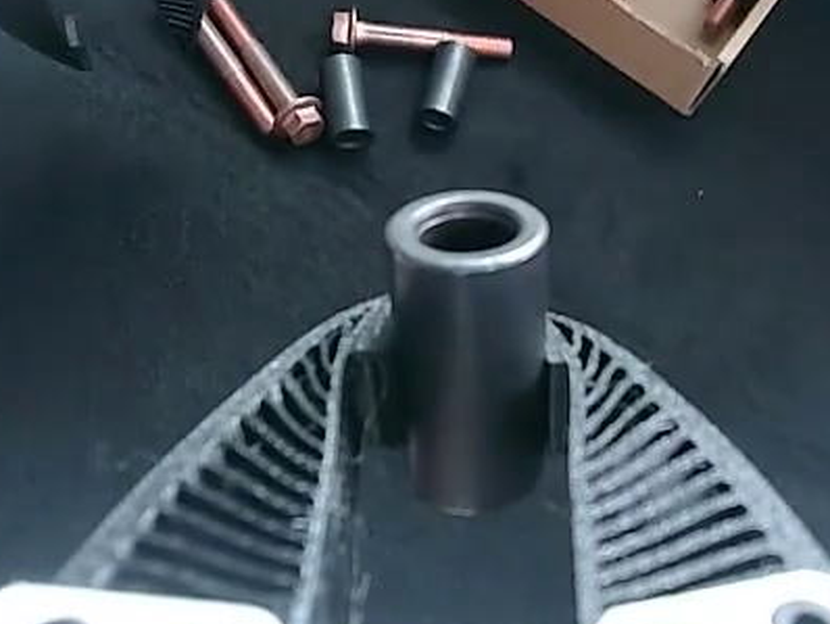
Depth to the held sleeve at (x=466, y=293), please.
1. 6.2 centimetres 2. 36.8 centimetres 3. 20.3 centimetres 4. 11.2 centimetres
4
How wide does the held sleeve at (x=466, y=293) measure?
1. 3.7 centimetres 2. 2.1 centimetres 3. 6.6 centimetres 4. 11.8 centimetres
2
